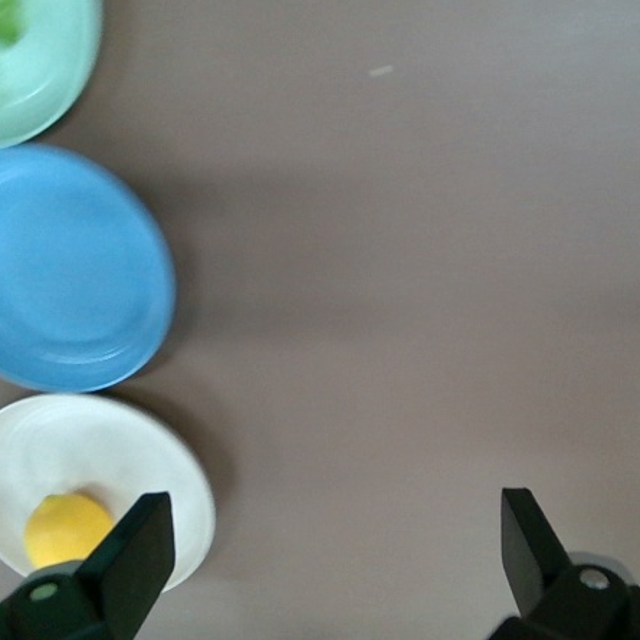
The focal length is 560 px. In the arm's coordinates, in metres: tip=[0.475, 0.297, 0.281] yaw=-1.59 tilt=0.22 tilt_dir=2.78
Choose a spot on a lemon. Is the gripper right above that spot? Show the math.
Lemon: at (69, 524)
Where the gripper would land: (383, 259)
Error right in the picture: about -0.258 m
Error up in the picture: about -0.212 m
Picture right, in the arm's axes = (cos(yaw), sin(yaw)) = (cos(-1.59), sin(-1.59)) = (-0.019, -1.000)
Picture up, in the arm's axes = (-sin(yaw), cos(yaw)) = (1.000, -0.019)
Move = error right * picture right + error up * picture up = -0.258 * (-0.019, -1.000) + (-0.212) * (1.000, -0.019) = (-0.207, 0.262) m
Goal = tip + move = (0.475, 0.297) + (-0.207, 0.262) = (0.268, 0.559) m
Distance to move = sqrt((-0.207)^2 + 0.262^2) = 0.334 m
Lined up (within 0.02 m)? 0.334 >= 0.02, so no
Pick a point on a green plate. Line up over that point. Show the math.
Green plate: at (33, 78)
Where the gripper would land: (383, 259)
Error right in the picture: about -0.246 m
Error up in the picture: about 0.134 m
Picture right, in the arm's axes = (cos(yaw), sin(yaw)) = (cos(-1.59), sin(-1.59)) = (-0.019, -1.000)
Picture up, in the arm's axes = (-sin(yaw), cos(yaw)) = (1.000, -0.019)
Move = error right * picture right + error up * picture up = -0.246 * (-0.019, -1.000) + 0.134 * (1.000, -0.019) = (0.139, 0.243) m
Goal = tip + move = (0.475, 0.297) + (0.139, 0.243) = (0.614, 0.540) m
Distance to move = sqrt(0.139^2 + 0.243^2) = 0.280 m
Already lined up (within 0.02 m)? 0.280 >= 0.02, so no
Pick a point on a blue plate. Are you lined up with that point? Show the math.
Blue plate: at (46, 269)
Where the gripper would land: (383, 259)
Error right in the picture: about -0.266 m
Error up in the picture: about -0.006 m
Picture right, in the arm's axes = (cos(yaw), sin(yaw)) = (cos(-1.59), sin(-1.59)) = (-0.019, -1.000)
Picture up, in the arm's axes = (-sin(yaw), cos(yaw)) = (1.000, -0.019)
Move = error right * picture right + error up * picture up = -0.266 * (-0.019, -1.000) + (-0.006) * (1.000, -0.019) = (-0.001, 0.266) m
Goal = tip + move = (0.475, 0.297) + (-0.001, 0.266) = (0.474, 0.563) m
Distance to move = sqrt((-0.001)^2 + 0.266^2) = 0.266 m
Lined up (within 0.02 m)? 0.266 >= 0.02, so no
